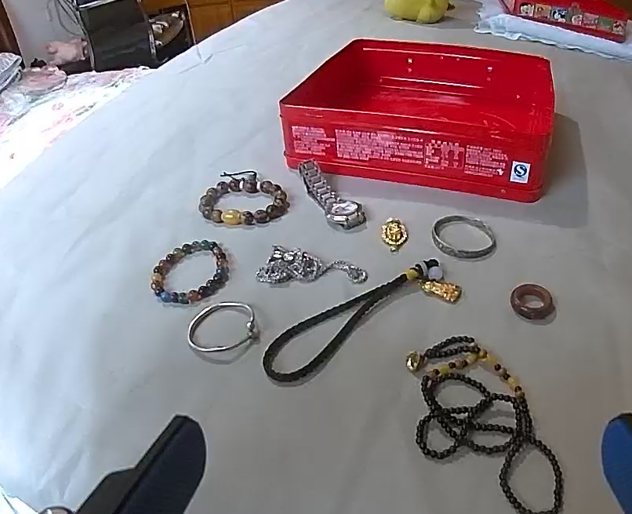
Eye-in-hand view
**How far from the camera would you say the surface at [625, 47] is?
A. 38.3 centimeters
B. 72.4 centimeters**
B.

**depth from camera for the surface at [396, 355]
A. 14.2 centimeters
B. 29.0 centimeters**
B.

**whether the surface at [126, 45] is farther from the viewer than the surface at [345, 323]
A. No
B. Yes**
B.

**Which lies at a shorter distance from the camera: the surface at [60, 382] or the surface at [615, 105]?
A. the surface at [615, 105]
B. the surface at [60, 382]**
B.

**The surface at [493, 167]: more than 87 centimeters from the lens or not?
A. No
B. Yes**
A.

**I want to know how far the surface at [345, 323] is from the surface at [615, 105].
A. 30.4 centimeters
B. 17.5 centimeters
C. 52.7 centimeters**
C.

